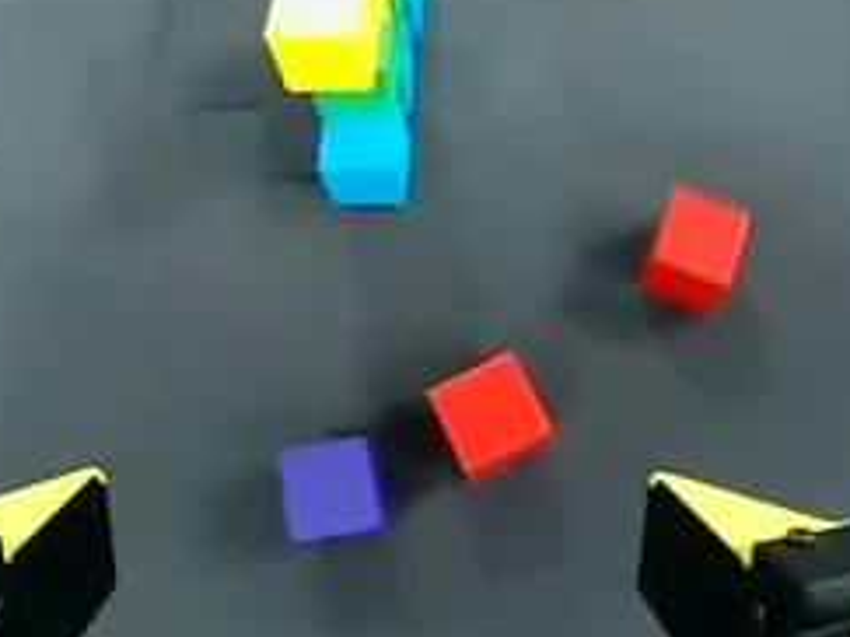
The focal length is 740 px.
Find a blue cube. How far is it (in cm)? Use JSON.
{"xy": [365, 145], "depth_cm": 27.2}
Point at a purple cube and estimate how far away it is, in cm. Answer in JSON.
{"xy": [327, 481], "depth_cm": 22.3}
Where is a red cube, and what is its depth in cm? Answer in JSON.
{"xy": [701, 236], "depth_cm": 23.9}
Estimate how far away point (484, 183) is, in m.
0.294
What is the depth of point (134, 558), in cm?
24.7
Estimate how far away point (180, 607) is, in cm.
23.7
